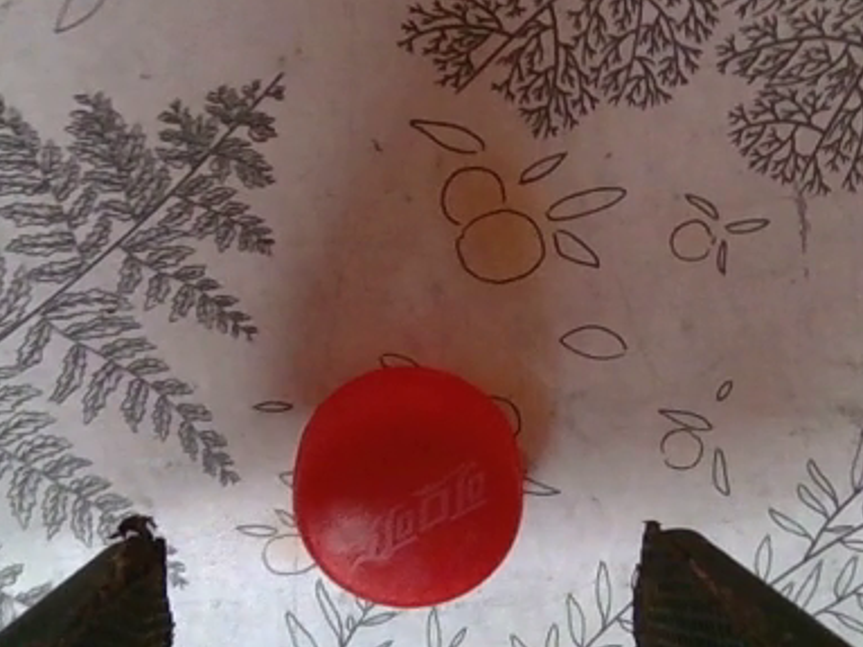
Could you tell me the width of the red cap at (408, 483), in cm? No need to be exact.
3 cm

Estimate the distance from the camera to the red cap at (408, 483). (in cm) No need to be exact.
11 cm

